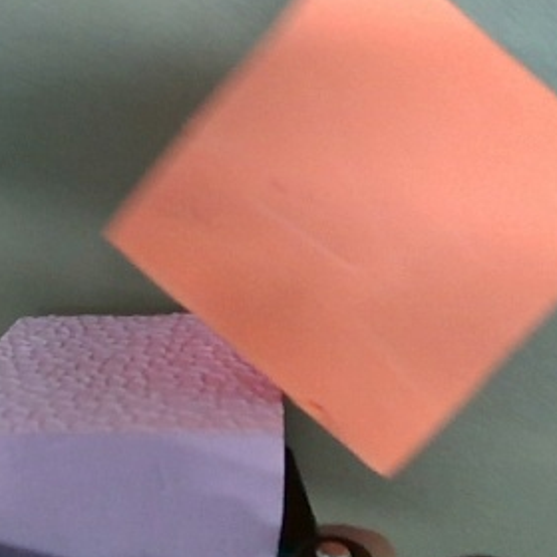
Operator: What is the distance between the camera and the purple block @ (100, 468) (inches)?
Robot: Looks like 4.5 in.
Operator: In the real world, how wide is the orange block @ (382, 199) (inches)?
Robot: About 2.2 in.
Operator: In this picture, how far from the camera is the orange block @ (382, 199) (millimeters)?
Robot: I'd estimate 111 mm.
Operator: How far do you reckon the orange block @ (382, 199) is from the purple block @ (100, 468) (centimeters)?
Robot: About 5.7 cm.
